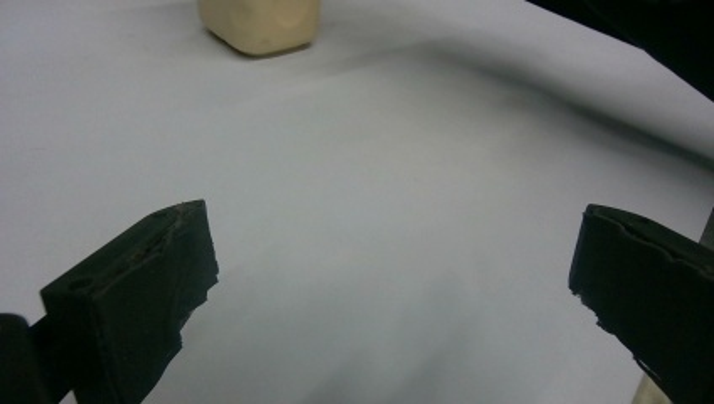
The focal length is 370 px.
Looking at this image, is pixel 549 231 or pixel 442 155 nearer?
pixel 549 231

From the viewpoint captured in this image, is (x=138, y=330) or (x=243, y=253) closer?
(x=138, y=330)

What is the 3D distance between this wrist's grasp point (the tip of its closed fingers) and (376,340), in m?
0.064

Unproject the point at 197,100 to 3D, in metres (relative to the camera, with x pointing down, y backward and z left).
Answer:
(-0.069, -0.247, 0.108)

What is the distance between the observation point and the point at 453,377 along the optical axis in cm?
14.8

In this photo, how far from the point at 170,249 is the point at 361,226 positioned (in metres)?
0.132

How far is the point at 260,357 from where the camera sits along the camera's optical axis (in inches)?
5.55

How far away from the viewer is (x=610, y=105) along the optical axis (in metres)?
0.351

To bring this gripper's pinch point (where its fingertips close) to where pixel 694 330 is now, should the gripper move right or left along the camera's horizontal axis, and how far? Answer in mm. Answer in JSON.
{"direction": "right", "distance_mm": 48}

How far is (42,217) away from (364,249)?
14.9cm

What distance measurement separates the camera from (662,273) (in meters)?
0.065

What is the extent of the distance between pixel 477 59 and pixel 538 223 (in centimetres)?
21.9

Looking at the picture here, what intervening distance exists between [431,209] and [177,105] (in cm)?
17.7

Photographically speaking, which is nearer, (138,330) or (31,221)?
(138,330)

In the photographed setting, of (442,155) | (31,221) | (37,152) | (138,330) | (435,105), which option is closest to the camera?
(138,330)

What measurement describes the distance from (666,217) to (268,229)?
0.854ft

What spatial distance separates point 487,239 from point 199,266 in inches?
6.47

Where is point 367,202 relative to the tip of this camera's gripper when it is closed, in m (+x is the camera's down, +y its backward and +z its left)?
(-0.007, -0.094, 0.003)

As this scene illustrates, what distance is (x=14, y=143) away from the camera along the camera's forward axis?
193mm

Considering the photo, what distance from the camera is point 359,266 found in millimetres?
177

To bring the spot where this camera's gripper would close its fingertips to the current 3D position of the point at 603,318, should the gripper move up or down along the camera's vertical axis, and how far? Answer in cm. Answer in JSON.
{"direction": "down", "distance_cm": 1.8}

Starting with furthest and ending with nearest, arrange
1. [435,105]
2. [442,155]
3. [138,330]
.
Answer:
[435,105]
[442,155]
[138,330]

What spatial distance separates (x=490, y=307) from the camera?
17.4cm

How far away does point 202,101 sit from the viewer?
0.246m

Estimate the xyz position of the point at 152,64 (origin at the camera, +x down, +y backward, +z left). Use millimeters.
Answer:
(-101, -267, 150)

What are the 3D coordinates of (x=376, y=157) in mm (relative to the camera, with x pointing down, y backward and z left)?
(-29, -237, -12)

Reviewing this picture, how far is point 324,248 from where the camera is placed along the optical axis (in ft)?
0.594
